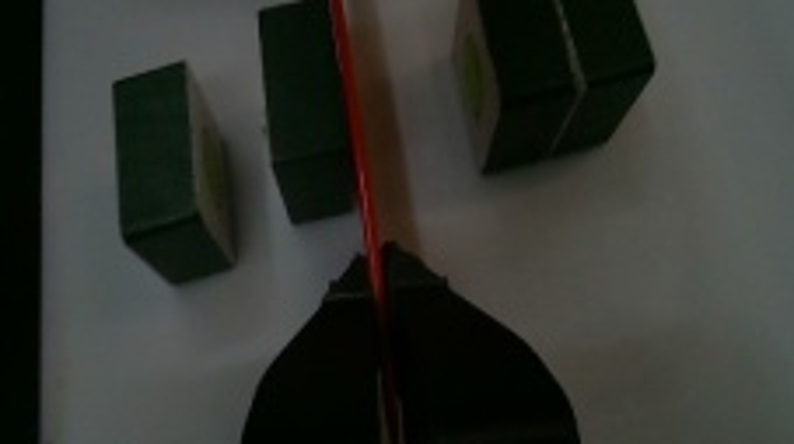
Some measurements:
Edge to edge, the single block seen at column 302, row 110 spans 20 millimetres.
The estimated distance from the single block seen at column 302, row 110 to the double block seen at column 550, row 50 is 67 millimetres.
